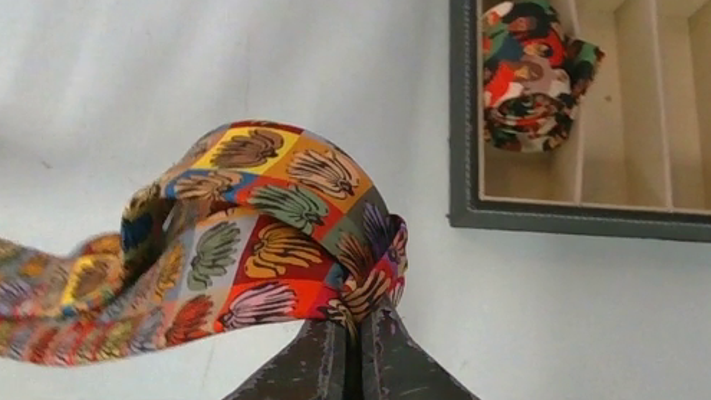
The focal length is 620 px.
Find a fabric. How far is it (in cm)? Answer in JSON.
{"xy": [540, 64], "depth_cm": 35.0}
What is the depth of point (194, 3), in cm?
41.0
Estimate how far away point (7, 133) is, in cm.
37.7
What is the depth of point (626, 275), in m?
0.405
